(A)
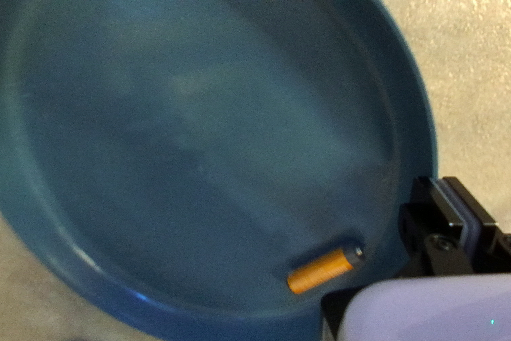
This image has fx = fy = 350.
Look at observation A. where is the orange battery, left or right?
Right.

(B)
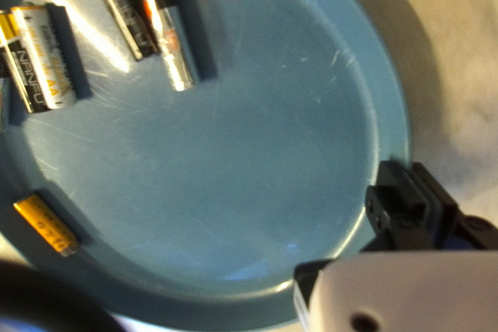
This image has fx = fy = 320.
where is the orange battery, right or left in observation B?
Left.

